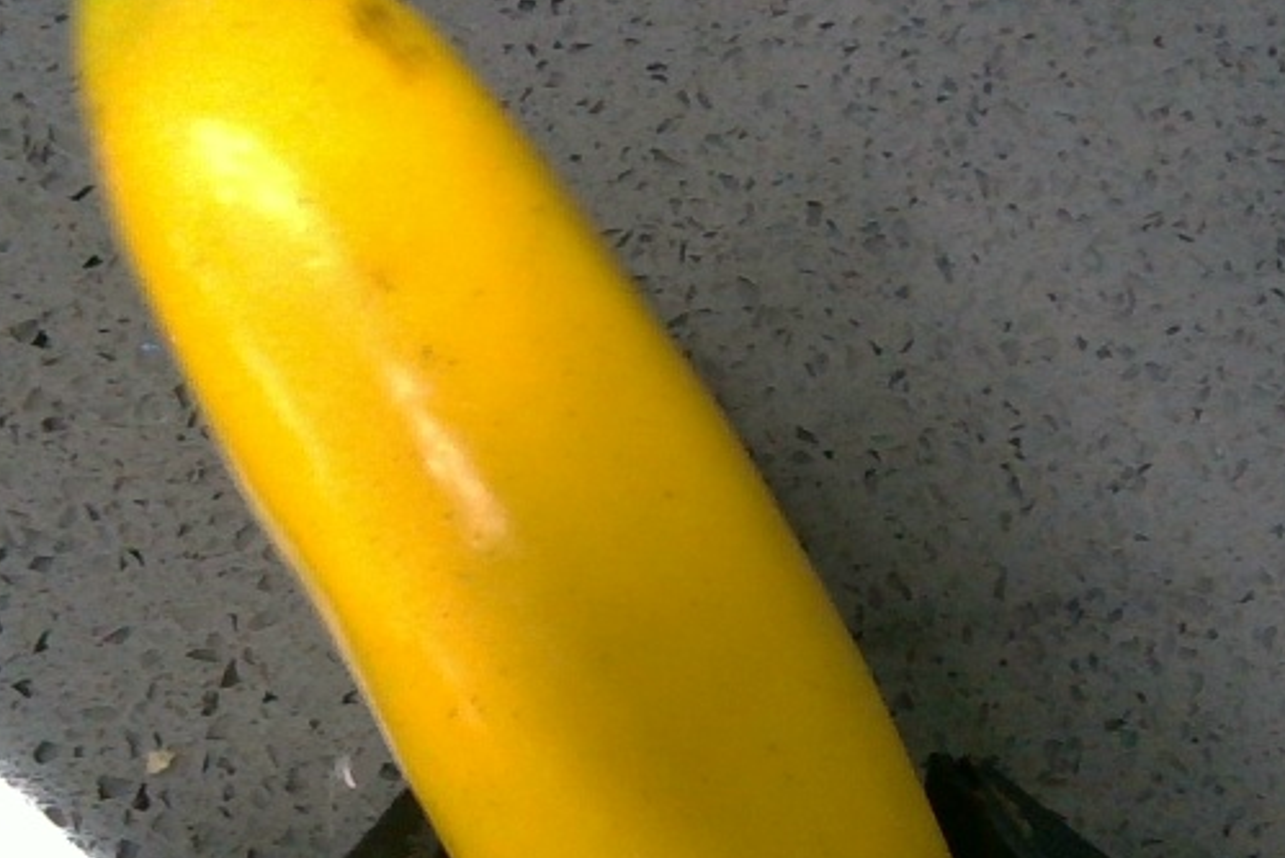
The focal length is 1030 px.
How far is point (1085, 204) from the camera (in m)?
0.12
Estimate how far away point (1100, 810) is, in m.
0.11
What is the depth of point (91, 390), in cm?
10.1
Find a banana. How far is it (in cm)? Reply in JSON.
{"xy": [552, 565], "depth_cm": 6.6}
